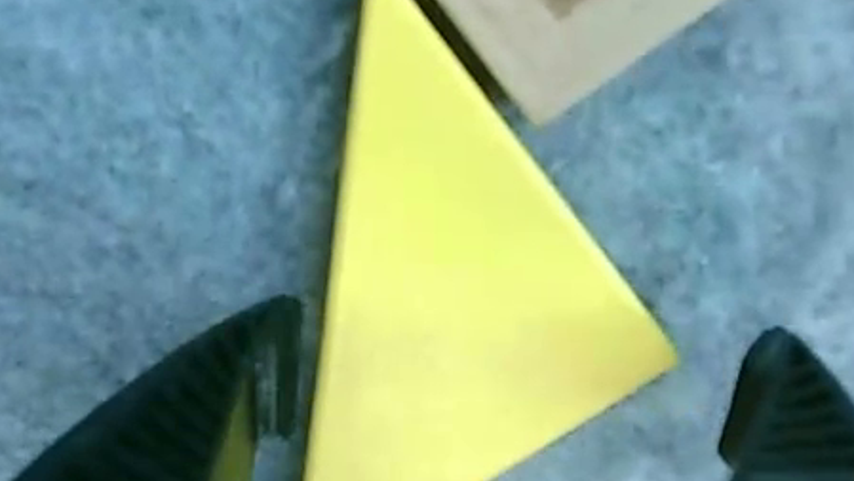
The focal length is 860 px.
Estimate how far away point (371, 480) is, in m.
0.122
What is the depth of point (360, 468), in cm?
12.2
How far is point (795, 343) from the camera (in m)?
0.108
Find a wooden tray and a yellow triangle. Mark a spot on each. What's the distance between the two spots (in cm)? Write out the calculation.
Wooden tray: pixel (484, 25), depth ~ 9.9 cm
Yellow triangle: pixel (455, 310), depth ~ 11.4 cm
Difference across the image ~ 3.6 cm
Depth difference = 11.4 - 9.9 = 1.5 cm
Straight-line distance = sqrt(difference across the image**2 + depth difference**2) = sqrt(3.6**2 + 1.5**2) = 3.9 cm
